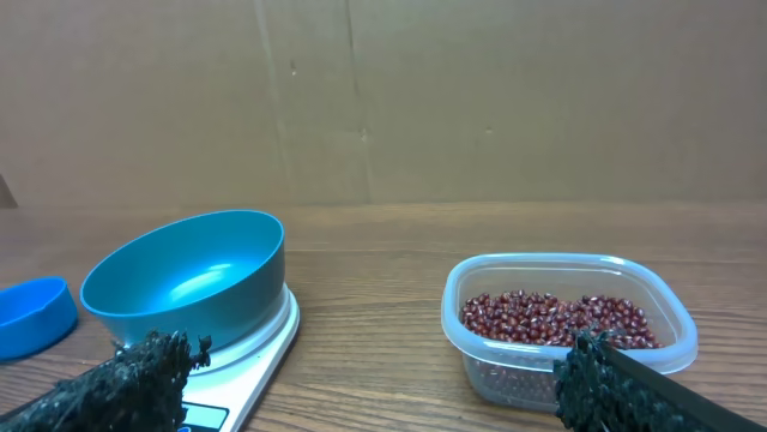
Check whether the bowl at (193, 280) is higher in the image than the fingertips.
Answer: yes
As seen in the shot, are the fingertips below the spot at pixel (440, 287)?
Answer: yes
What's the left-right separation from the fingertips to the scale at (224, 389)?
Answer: 4.8 inches to the left
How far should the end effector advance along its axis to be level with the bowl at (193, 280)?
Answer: 10.6 inches
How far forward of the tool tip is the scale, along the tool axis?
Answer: 5.7 inches
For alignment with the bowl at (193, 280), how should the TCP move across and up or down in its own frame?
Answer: 7.8 inches to the left, 6.4 inches down
